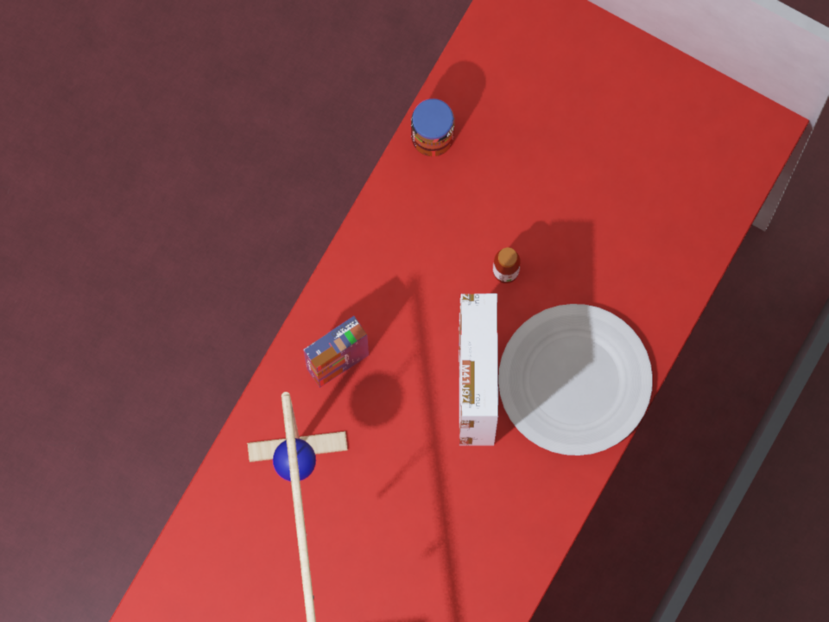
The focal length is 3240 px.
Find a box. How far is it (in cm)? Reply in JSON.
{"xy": [477, 369], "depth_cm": 501.9}
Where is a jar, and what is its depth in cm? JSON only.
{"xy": [433, 127], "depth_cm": 526.5}
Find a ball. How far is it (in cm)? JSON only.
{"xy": [302, 458], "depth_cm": 491.1}
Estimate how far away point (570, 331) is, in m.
5.311
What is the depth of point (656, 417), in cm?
610.0
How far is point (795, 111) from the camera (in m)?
5.389
